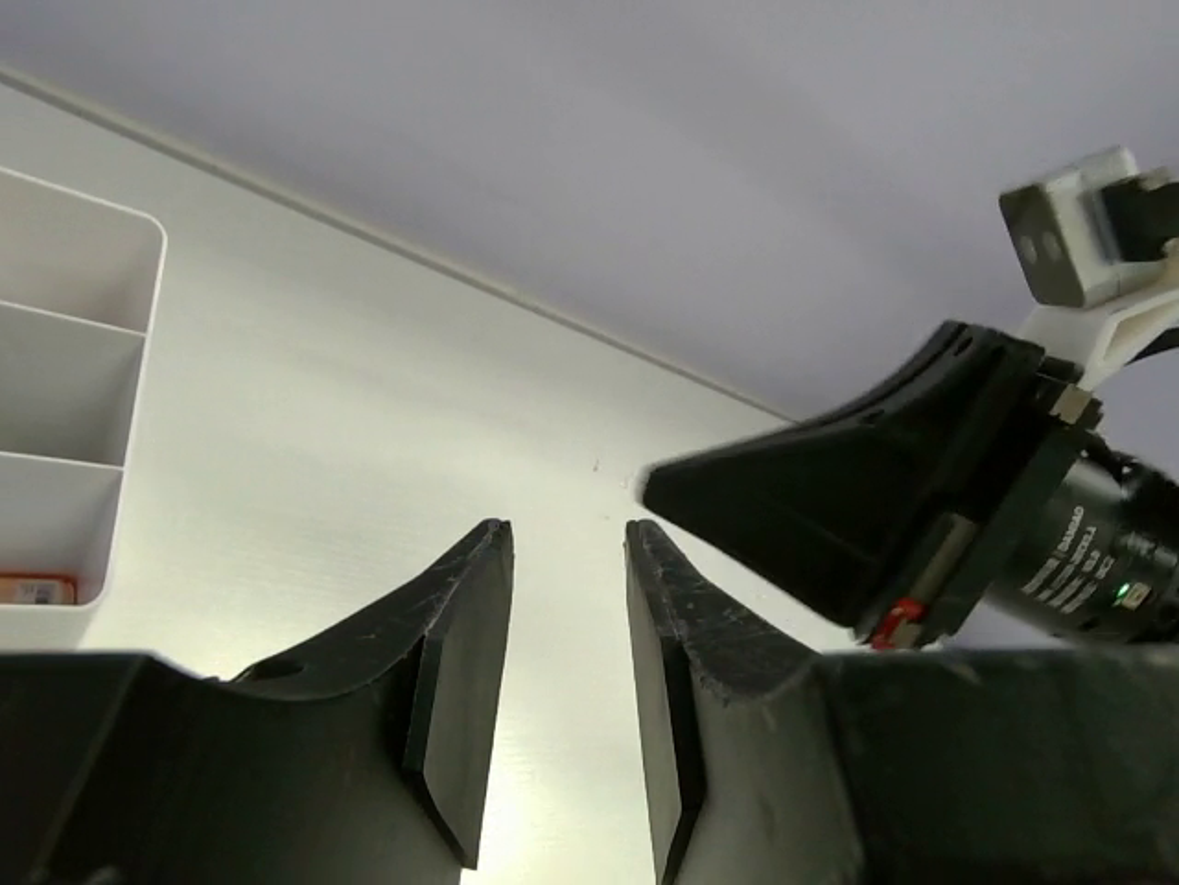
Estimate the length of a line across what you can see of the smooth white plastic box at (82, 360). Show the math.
True span ≈ 16.8 cm
Edges: (82, 196), (82, 635)
Span in the image = 635 - 196 = 439 px
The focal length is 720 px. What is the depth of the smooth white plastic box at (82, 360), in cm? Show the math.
Distance = focal length * true span / span in the image = 720 * 16.8 / 439 = 27.6 cm
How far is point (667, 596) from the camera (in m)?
0.099
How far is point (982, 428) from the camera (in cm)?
20.1
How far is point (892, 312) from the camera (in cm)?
89.3
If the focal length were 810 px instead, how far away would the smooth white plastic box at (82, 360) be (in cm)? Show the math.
Distance = focal length * true span / span in the image = 810 * 16.8 / 439 = 31.0 cm
